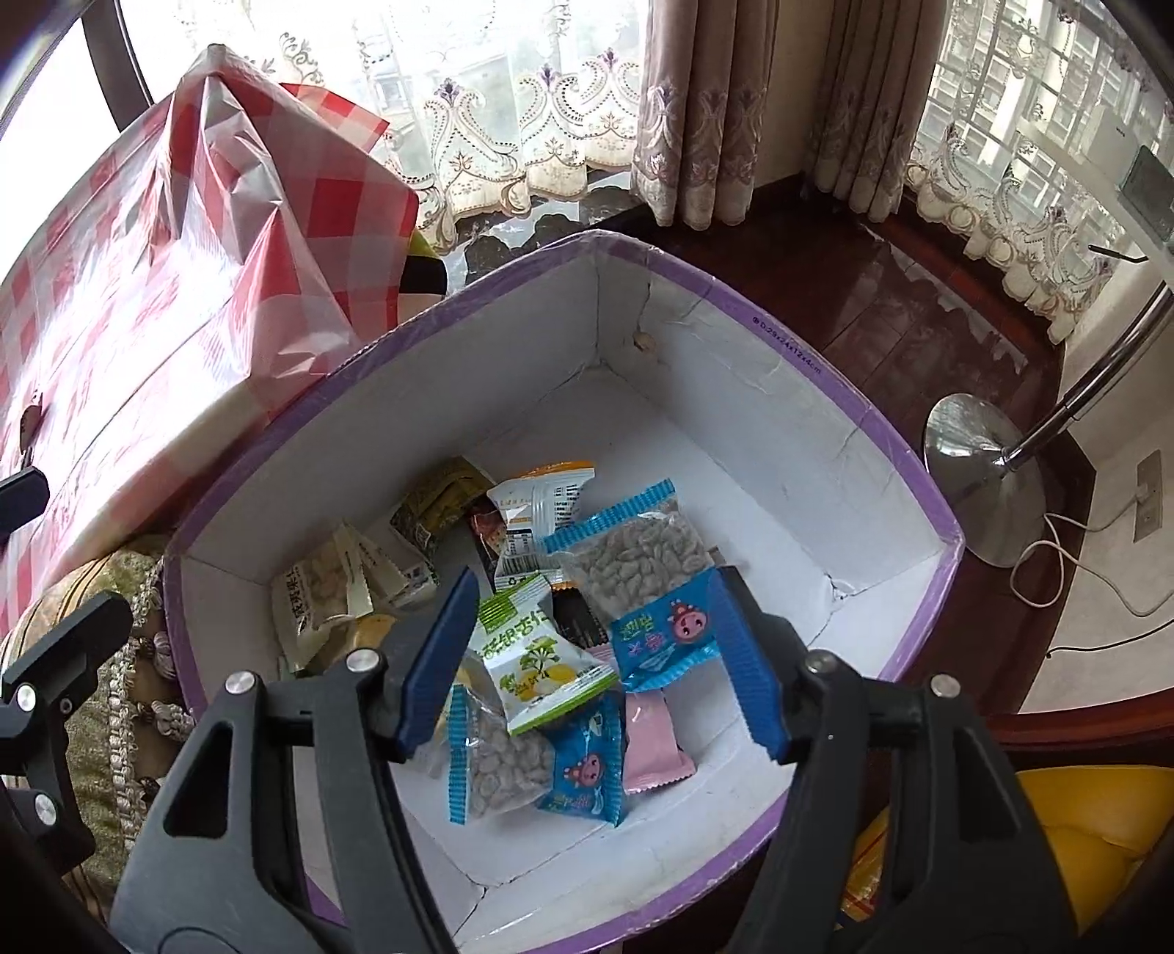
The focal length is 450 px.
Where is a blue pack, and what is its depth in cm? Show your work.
Position in the image: (637, 561)
Opposite edges: (597, 616), (710, 556)
Apparent span = √((710 − 597)² + (616 − 556)²) = 128 px
Actual span ≈ 6.5 cm
Distance = focal length × actual span / apparent span = 450 × 6.5 / 128 = 22.9 cm
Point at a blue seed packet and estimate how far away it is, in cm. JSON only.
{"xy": [588, 737], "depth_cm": 19.0}
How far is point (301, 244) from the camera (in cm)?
19.5
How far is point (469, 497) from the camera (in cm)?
25.0
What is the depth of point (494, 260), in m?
0.953
